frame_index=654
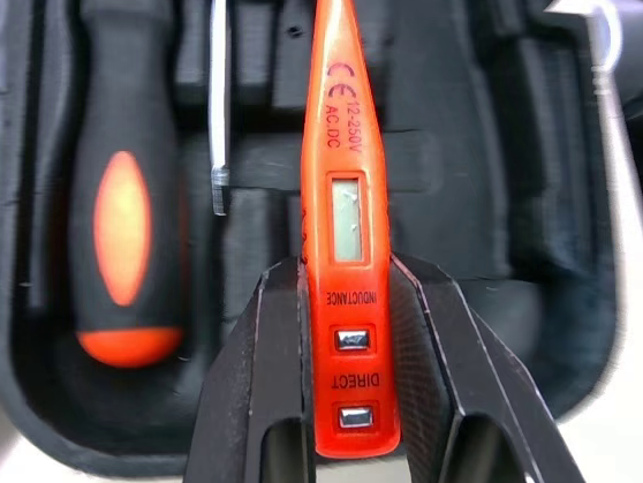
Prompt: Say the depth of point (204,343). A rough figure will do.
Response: Approximately 115 mm.

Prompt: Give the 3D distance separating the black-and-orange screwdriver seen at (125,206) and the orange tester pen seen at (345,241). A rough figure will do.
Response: It comes to 51 mm.

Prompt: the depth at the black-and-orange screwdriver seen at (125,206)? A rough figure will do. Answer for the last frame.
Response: The depth is 102 mm.

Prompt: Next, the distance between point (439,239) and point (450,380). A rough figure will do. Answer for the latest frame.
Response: Around 81 mm.

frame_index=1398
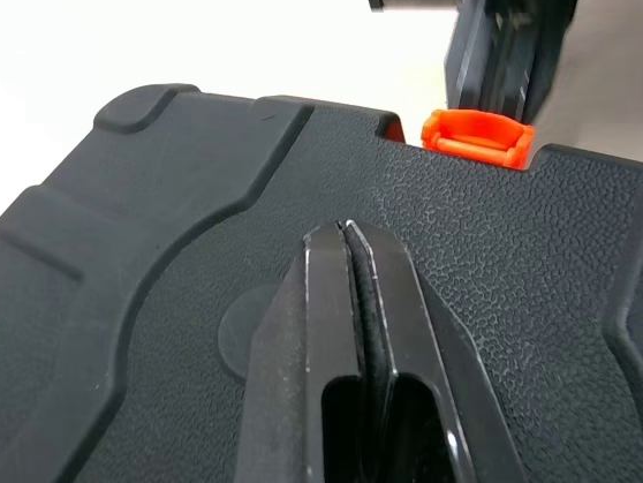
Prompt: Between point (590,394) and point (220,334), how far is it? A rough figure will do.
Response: Just about 71 mm.

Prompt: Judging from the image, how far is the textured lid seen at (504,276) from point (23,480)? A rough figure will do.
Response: Straight line: 108 mm.

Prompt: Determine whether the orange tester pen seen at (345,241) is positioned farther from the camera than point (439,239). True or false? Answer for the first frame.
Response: False

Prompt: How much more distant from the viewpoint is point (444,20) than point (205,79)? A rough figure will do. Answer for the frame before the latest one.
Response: Depth difference is 32 mm.

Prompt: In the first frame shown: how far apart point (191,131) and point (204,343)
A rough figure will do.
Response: They're about 56 mm apart.

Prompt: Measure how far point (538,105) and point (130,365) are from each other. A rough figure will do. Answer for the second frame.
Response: It's about 146 mm.

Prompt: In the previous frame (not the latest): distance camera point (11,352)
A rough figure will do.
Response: The camera is 92 mm from point (11,352).

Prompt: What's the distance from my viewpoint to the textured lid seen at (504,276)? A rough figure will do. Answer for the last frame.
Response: Around 94 mm.

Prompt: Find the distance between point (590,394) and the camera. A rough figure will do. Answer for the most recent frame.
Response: 79 mm from the camera.

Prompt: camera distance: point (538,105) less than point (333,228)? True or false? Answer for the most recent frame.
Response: False

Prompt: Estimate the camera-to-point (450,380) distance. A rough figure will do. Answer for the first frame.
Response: I'd estimate 60 mm.

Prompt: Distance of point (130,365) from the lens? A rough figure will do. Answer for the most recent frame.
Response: Estimated at 98 mm.

